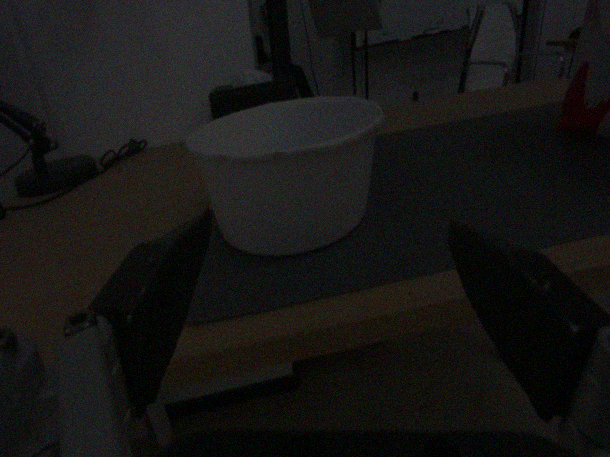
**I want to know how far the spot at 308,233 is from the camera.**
Somewhere near 310 mm.

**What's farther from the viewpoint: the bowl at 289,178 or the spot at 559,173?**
Farther: the spot at 559,173

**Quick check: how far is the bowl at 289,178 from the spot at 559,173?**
Looks like 373 mm.

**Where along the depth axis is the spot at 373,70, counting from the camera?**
Looks like 2985 mm.

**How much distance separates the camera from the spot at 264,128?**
The camera is 459 mm from the spot at 264,128.

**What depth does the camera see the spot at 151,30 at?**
The camera is 743 mm from the spot at 151,30.

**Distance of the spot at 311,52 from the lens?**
I'd say 2838 mm.

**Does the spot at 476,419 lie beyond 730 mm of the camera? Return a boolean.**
True

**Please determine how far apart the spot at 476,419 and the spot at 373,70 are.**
It comes to 2563 mm.

